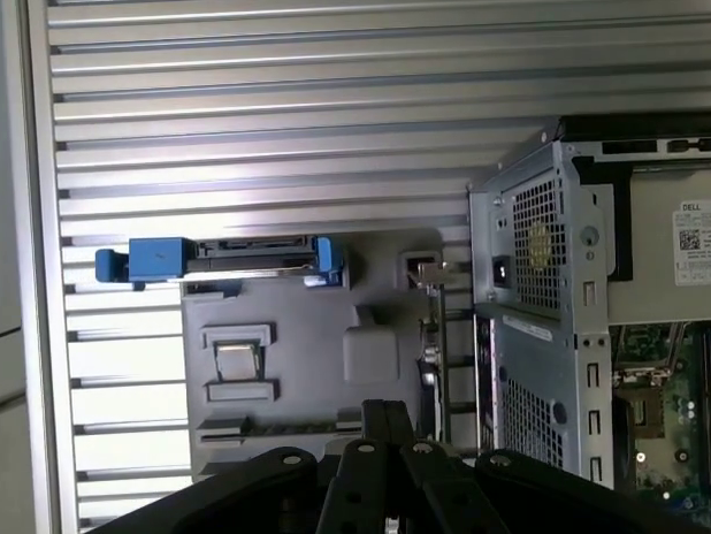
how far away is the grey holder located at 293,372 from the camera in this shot About 368 millimetres from the camera.
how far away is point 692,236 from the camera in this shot About 226 millimetres from the camera.
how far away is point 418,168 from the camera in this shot About 379 millimetres from the camera.
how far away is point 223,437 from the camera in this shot About 349 millimetres from the camera.
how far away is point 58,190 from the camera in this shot About 375 millimetres from the camera.
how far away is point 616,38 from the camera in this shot About 381 millimetres from the camera.
